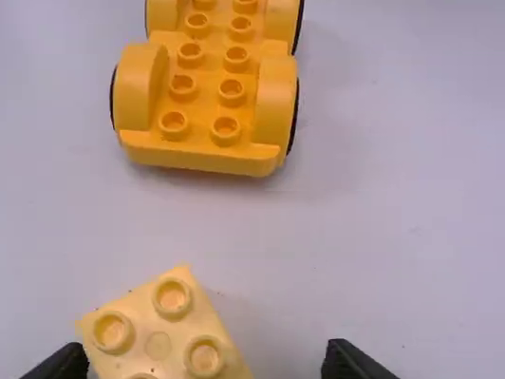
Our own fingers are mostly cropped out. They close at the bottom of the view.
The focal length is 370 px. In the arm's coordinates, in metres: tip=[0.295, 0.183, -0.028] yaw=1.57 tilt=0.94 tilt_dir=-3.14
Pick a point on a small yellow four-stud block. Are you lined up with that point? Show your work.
Small yellow four-stud block: pixel (161, 348)
Where the gripper would land, going straight down: (207, 362)
Error right in the image ~ -0.011 m
Error up in the image ~ 0.002 m
Image right, in the arm's axes = (cos(yaw), sin(yaw)) = (cos(1.57), sin(1.57)) = (0.001, 1.000)
Image up, in the arm's axes = (-sin(yaw), cos(yaw)) = (-1.000, 0.001)
Move = error right * image right + error up * image up = -0.011 * (0.001, 1.000) + 0.002 * (-1.000, 0.001) = (-0.002, -0.011) m
Goal = tip + move = (0.295, 0.183) + (-0.002, -0.011) = (0.293, 0.172) m
Distance to move = sqrt((-0.002)**2 + (-0.011)**2) = 0.011 m
Lined up (within 0.02 m)? 0.011 < 0.02, so yes
